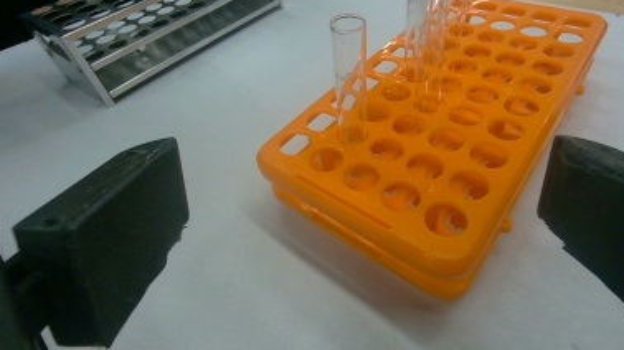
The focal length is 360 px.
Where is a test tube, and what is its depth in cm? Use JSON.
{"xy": [347, 23], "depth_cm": 15.2}
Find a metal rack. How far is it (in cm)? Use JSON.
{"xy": [114, 32], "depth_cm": 34.1}
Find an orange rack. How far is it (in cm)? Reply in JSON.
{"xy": [410, 192], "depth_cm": 17.0}
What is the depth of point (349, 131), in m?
0.190
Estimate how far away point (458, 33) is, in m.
0.269
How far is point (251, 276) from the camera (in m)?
0.197
